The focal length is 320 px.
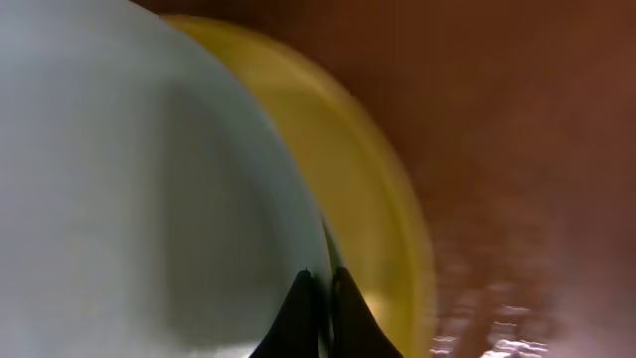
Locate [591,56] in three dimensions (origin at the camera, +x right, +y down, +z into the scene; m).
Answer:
(0.097, -0.042, 0.112)

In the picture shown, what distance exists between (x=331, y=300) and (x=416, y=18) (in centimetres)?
10.3

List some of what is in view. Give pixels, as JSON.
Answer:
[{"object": "pale mint plate", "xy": [150, 179]}]

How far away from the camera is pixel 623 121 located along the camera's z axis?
110 millimetres

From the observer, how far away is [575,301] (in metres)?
0.112

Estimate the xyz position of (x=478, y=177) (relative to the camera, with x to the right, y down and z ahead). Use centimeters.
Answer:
(5.9, 0.0, 11.6)

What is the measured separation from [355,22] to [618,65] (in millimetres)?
92

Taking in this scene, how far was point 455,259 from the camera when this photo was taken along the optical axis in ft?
0.385

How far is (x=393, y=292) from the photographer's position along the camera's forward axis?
113mm

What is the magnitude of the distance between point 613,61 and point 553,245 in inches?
2.64

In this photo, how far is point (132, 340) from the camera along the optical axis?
0.125m

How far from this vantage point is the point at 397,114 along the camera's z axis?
0.391 feet

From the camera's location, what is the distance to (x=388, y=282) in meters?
0.113

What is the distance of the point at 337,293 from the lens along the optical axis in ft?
0.250
